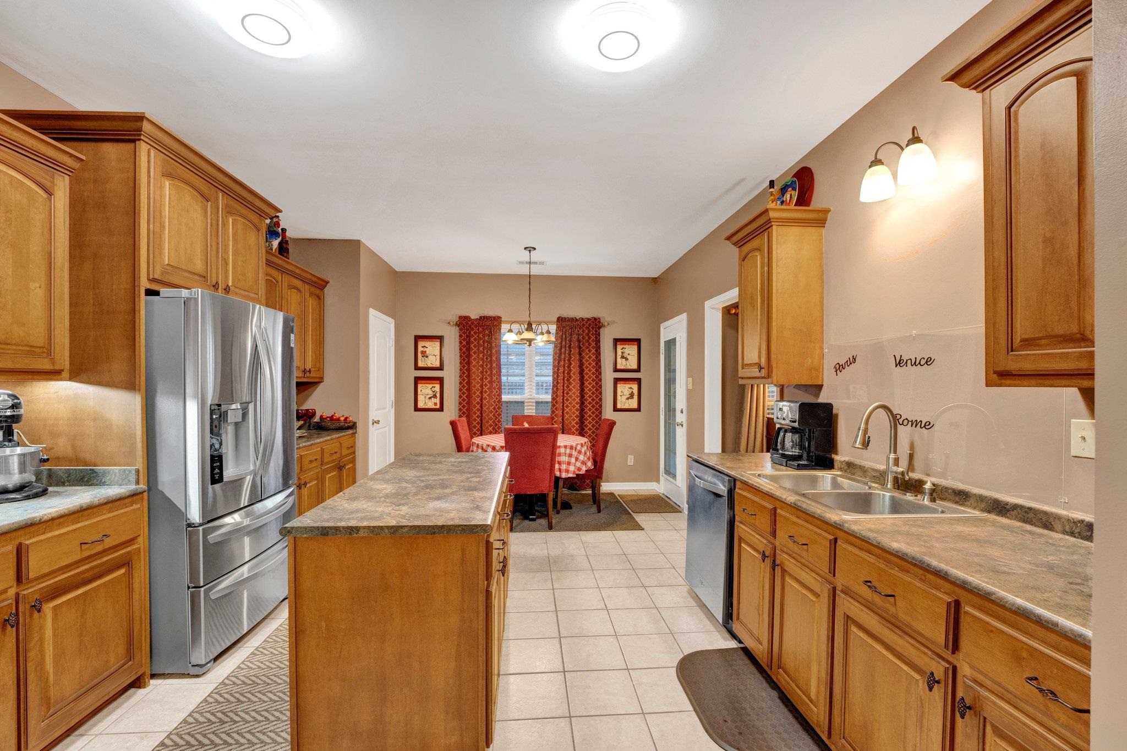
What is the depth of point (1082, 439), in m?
1.43
